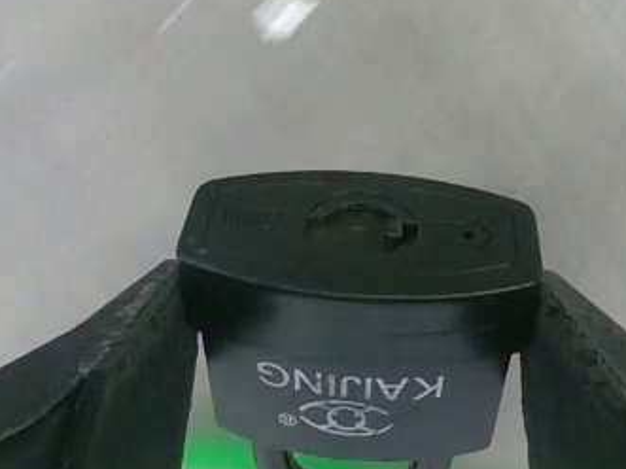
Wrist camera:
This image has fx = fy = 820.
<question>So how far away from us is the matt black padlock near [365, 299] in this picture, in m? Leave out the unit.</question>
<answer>0.119</answer>
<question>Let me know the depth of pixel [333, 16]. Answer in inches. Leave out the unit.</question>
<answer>7.4</answer>
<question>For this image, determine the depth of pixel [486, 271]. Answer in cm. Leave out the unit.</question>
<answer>12.2</answer>
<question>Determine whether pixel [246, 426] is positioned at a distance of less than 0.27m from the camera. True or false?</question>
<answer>true</answer>
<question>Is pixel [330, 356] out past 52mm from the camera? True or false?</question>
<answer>true</answer>
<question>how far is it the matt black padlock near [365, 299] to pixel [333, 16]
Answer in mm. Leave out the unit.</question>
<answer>93</answer>
